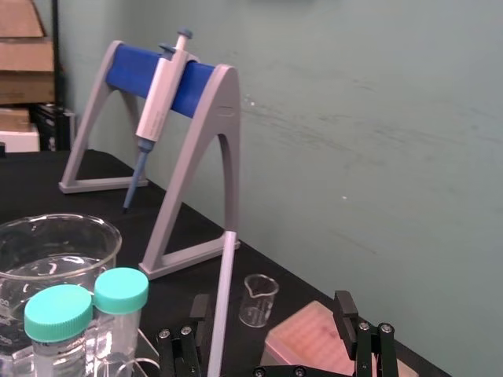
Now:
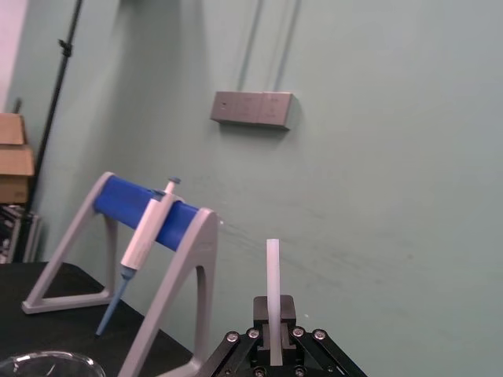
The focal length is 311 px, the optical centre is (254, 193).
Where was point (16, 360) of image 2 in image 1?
[31, 220]
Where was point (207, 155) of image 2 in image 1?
[232, 25]
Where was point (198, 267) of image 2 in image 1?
[220, 135]
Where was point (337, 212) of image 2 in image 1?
[387, 80]
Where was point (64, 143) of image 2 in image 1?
[82, 32]
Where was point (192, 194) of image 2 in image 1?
hidden
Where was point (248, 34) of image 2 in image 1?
out of view
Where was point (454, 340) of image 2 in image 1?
out of view
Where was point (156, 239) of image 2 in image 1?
[172, 108]
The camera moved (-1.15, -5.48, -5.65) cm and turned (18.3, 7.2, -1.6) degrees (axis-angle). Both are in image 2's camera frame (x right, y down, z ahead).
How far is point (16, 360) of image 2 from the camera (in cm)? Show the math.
In image 1: (31, 220)
Lens distortion: small
Without the rotation = (31, 220) rotated by (-18.3, -7.2, 1.6) degrees = (-61, 328)
Parallax in x = -61 - 16 = -77 px
Pixels from centre = -61 - 254 = -315 px
Depth = (focal length * move right - pixels from centre * move ahead) / parallax = (311 * (-1.15) - (-315) * (-5.65)) / (-77) = (-357.65 - 1779.75) / (-77) = -2137.4 / (-77) = 27.8 cm
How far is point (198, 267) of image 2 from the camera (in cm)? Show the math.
In image 1: (220, 135)
Lens distortion: small
Without the rotation = (220, 135) rotated by (-18.3, -7.2, 1.6) degrees = (180, 234)
Parallax in y = 234 - 267 = -33 px
Pixels from centre = 234 - 193 = 41 px
Depth = (focal length * move down - pixels from centre * move ahead) / parallax = (311 * (-5.48) - 41 * (-5.65)) / (-33) = (-1704.28 - (-231.65)) / (-33) = -1472.63 / (-33) = 44.6 cm
